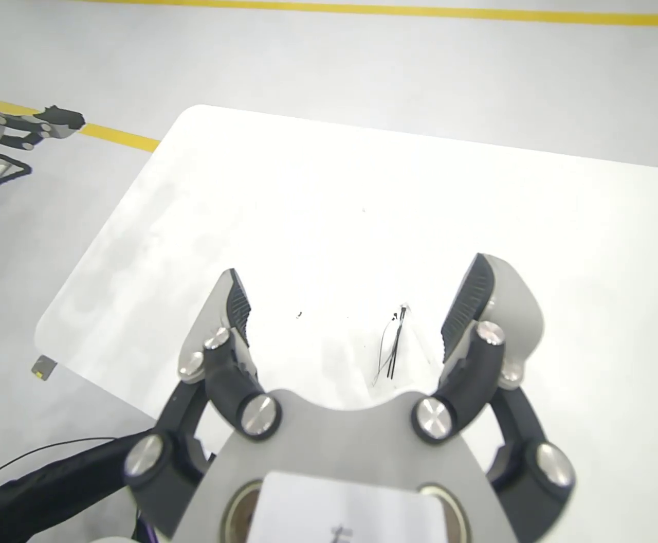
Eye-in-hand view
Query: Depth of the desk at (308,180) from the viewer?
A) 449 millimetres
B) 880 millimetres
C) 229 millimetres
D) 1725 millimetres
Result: A) 449 millimetres
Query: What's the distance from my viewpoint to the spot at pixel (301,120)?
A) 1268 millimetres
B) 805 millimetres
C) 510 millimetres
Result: C) 510 millimetres
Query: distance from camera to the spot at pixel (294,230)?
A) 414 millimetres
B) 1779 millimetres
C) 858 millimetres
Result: A) 414 millimetres
